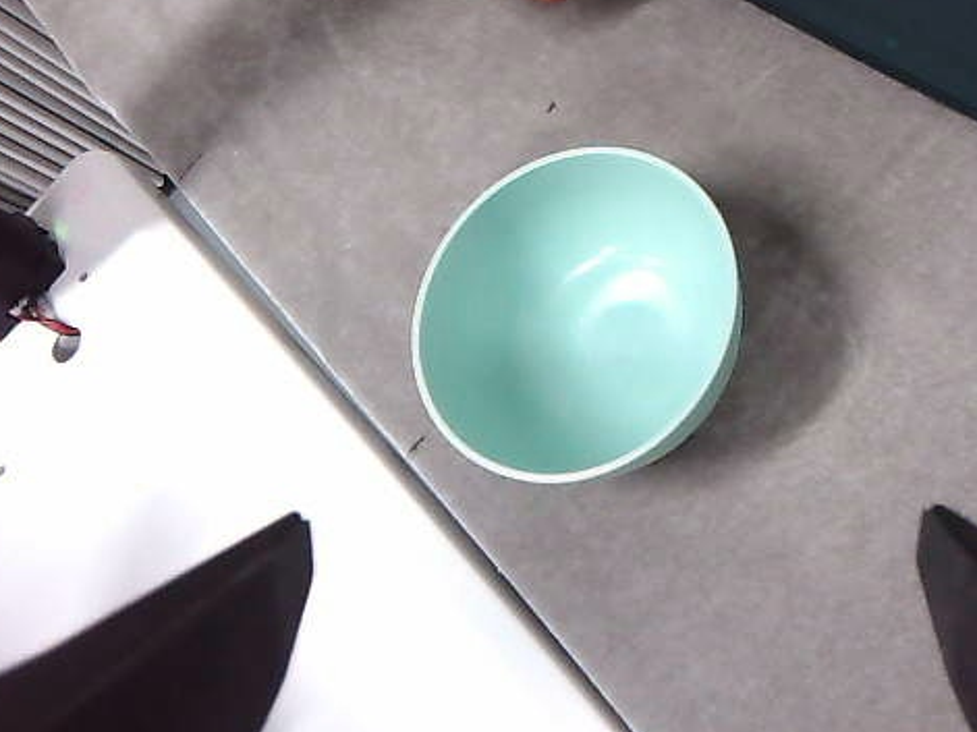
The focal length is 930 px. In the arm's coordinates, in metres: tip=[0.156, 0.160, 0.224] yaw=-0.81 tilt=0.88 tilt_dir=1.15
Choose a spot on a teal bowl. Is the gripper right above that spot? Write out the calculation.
Teal bowl: at (579, 307)
Where the gripper would land: (881, 655)
Offset right in the image ≈ -0.101 m
Offset up in the image ≈ 0.130 m
Image right, in the arm's axes = (cos(yaw), sin(yaw)) = (cos(-0.81), sin(-0.81)) = (0.689, -0.724)
Image up, in the arm's axes = (-sin(yaw), cos(yaw)) = (0.724, 0.689)
Move = offset right * image right + offset up * image up = -0.101 * (0.689, -0.724) + 0.130 * (0.724, 0.689) = (0.025, 0.163) m
New position = tip + move = (0.156, 0.160) + (0.025, 0.163) = (0.181, 0.323) m
Distance to move = sqrt(0.025^2 + 0.163^2) = 0.165 m
Lined up (within 0.02 m)? 0.165 >= 0.02, so no
